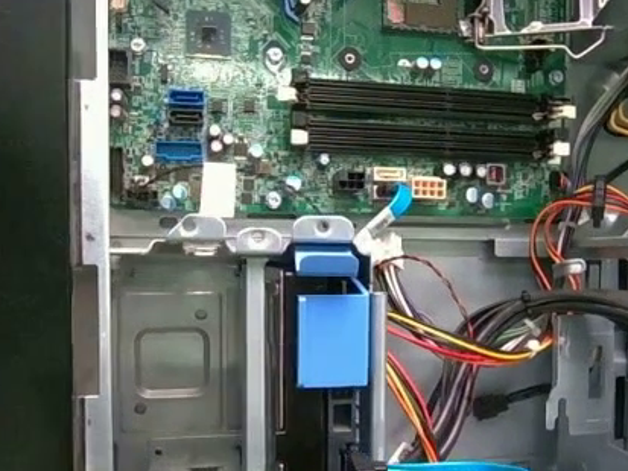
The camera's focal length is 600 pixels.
From the spot at pixel (428, 172) to the motherboard at (342, 44) it is 8.0 cm.
The disk at (314, 439) lies at roughly 17.0 cm from the camera.
The distance from the camera to the spot at pixel (279, 140) is 31.1 cm.
The motherboard at (342, 44) has a depth from the camera of 32.0 cm.
The spot at pixel (458, 208) sits 33.0 cm from the camera.
